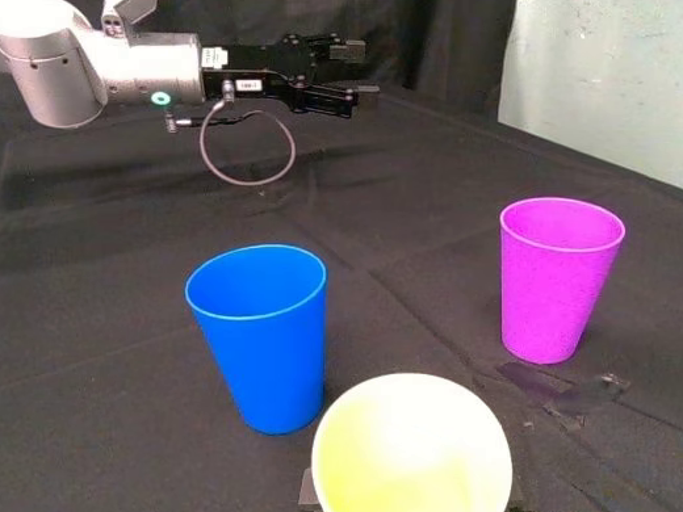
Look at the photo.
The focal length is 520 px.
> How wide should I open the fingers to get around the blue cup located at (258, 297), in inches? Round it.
About 2 inches.
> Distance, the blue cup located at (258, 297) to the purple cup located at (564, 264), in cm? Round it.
About 16 centimeters.
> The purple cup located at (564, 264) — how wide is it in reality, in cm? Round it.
About 5 centimeters.
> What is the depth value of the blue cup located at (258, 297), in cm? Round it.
About 27 centimeters.
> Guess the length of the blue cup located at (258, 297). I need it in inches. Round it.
About 4 inches.
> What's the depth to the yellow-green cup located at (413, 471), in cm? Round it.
About 18 centimeters.
